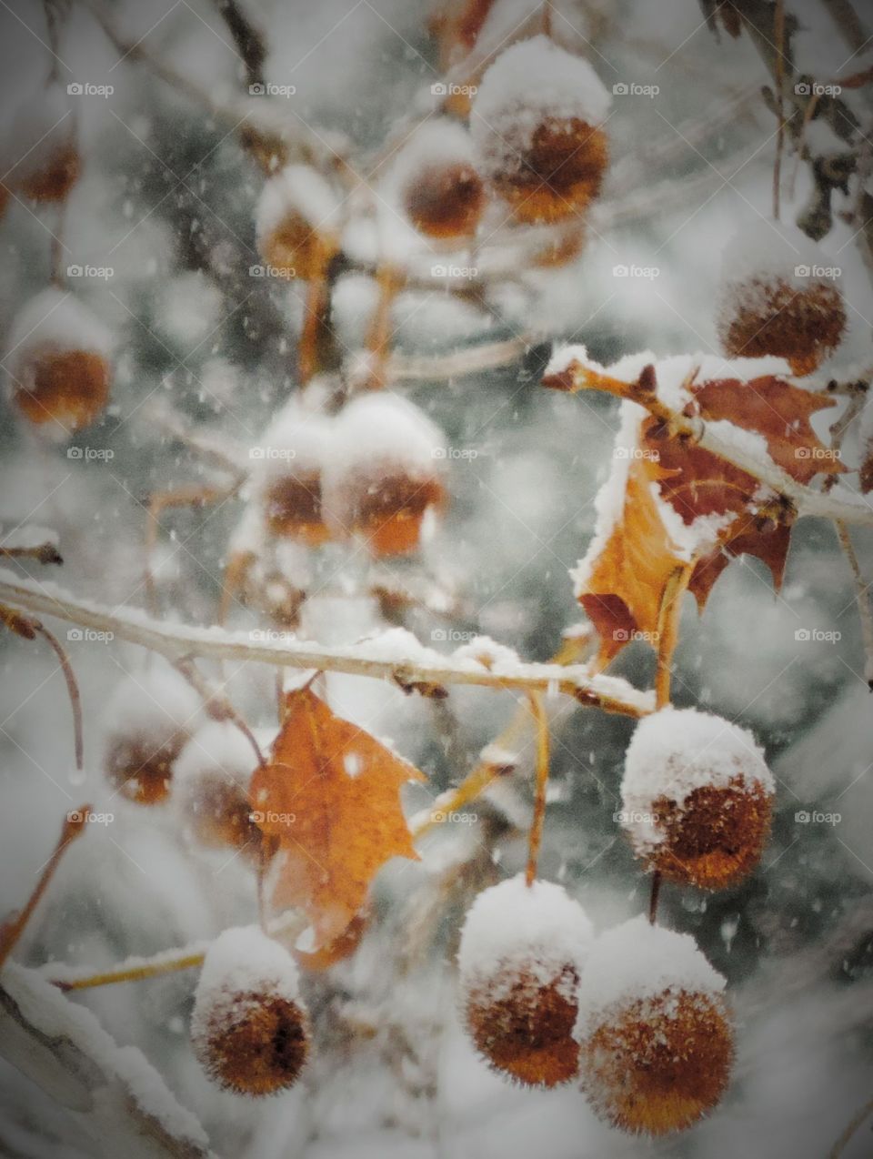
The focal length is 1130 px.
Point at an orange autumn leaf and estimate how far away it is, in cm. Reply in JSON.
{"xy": [698, 498], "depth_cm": 21.7}
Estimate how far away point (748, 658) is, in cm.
23.0
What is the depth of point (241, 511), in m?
0.232
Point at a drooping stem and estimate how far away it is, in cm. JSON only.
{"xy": [538, 782], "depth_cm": 20.9}
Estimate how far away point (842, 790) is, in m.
0.232
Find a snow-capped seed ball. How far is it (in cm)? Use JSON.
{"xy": [652, 1031], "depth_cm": 19.7}
